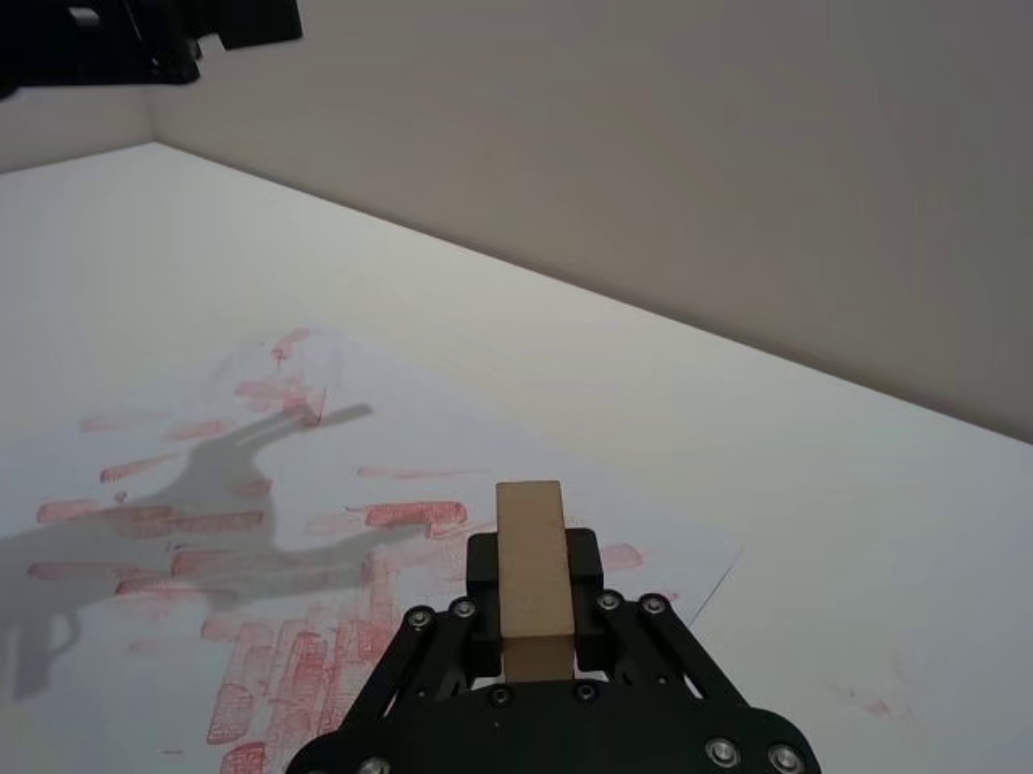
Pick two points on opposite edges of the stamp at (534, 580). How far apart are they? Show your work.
Physical size ≈ 1.7 cm
Edges: (499, 582), (570, 579)
Size in pixels = √((570 − 499)² + (582 − 579)²) = 71 px
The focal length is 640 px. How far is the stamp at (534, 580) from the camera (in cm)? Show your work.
Depth = focal length × physical size / size in pixels = 640 × 1.7 / 71 = 15.3 cm
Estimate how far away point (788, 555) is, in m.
0.26
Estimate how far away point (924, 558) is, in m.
0.26
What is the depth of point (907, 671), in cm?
21.8
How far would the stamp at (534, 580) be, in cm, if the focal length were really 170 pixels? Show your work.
Depth = focal length × physical size / size in pixels = 170 × 1.7 / 71 = 4.1 cm
